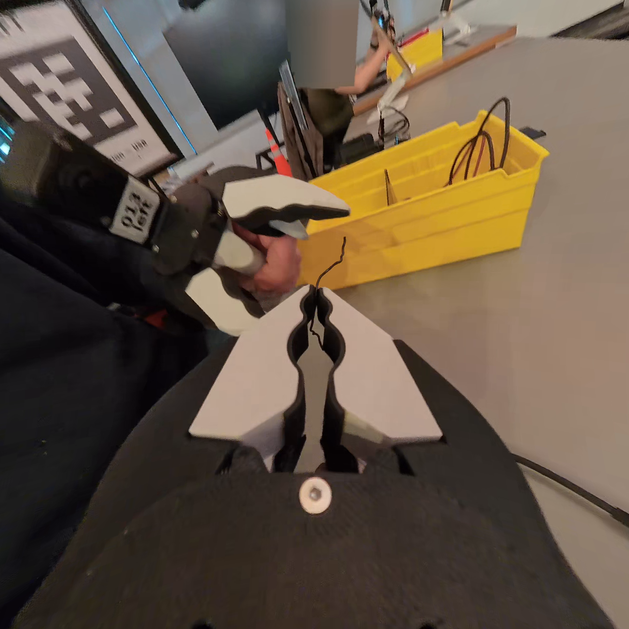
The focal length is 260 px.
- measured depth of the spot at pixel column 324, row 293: 123 millimetres.
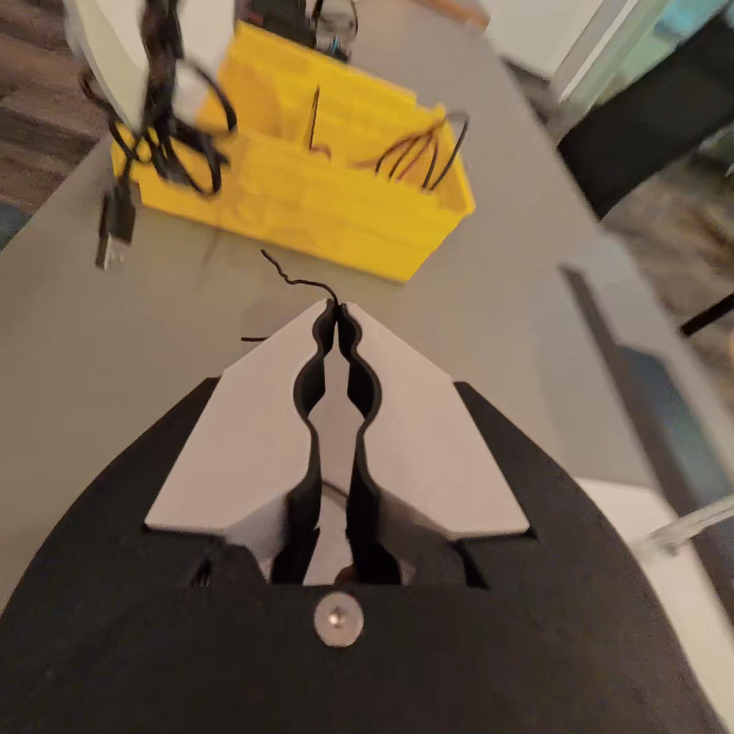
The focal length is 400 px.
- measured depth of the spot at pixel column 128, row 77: 135 millimetres.
